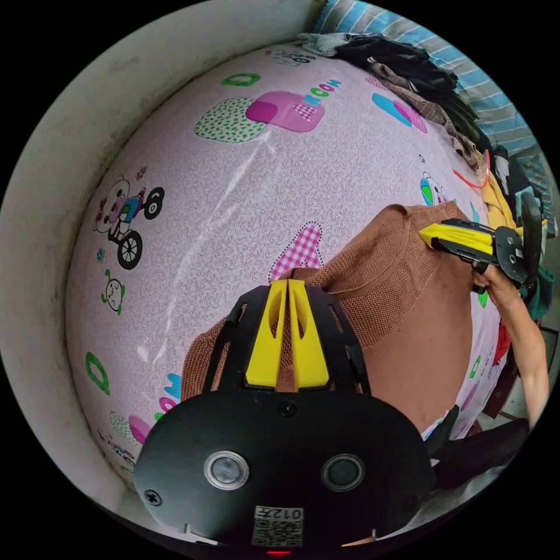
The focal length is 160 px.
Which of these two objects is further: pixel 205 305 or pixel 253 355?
pixel 205 305

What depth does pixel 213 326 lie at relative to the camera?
0.186m

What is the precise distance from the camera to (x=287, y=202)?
0.633 feet

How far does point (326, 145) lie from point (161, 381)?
0.442 m

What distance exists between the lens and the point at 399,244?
0.200 metres

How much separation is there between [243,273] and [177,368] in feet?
0.542

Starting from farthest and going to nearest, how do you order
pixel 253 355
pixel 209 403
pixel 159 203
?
pixel 159 203 → pixel 253 355 → pixel 209 403

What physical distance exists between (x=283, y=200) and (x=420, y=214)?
23.2 cm

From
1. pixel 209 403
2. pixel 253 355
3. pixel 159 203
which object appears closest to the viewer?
pixel 209 403

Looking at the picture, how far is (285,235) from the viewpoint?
19.4cm

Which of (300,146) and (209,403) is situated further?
(300,146)

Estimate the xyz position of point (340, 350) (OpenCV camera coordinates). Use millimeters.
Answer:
(28, 31, 73)

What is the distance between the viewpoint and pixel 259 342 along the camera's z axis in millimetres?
77

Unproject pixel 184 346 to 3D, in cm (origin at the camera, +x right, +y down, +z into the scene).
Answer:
(-13.0, 8.0, 18.5)

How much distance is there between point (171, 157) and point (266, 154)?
0.500 ft

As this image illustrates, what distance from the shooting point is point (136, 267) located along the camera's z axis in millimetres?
175

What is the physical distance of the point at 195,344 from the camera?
179 millimetres

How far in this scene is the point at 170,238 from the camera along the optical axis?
0.179 meters

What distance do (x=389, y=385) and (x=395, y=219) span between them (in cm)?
26.9

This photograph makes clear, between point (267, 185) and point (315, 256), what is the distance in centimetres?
11.2

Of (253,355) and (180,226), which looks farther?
(180,226)

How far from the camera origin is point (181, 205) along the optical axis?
0.180 metres

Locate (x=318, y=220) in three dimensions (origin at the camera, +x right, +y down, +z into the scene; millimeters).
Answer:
(46, -83, 197)
